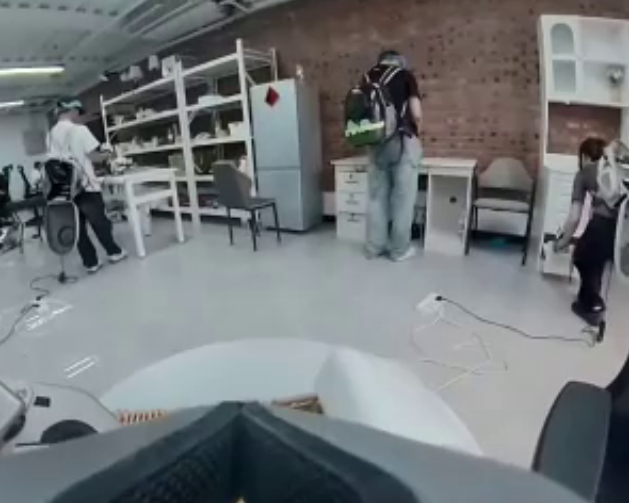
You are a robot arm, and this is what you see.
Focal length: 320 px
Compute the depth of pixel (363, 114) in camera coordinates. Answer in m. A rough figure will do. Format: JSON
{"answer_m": 2.18}
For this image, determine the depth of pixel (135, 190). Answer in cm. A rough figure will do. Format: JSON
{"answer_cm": 302}
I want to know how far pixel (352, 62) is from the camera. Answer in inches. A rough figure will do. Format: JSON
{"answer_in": 122}
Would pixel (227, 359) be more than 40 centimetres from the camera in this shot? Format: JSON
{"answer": true}
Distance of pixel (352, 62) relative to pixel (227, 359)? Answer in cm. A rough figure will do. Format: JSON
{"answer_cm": 340}
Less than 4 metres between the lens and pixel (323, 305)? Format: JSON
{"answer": true}
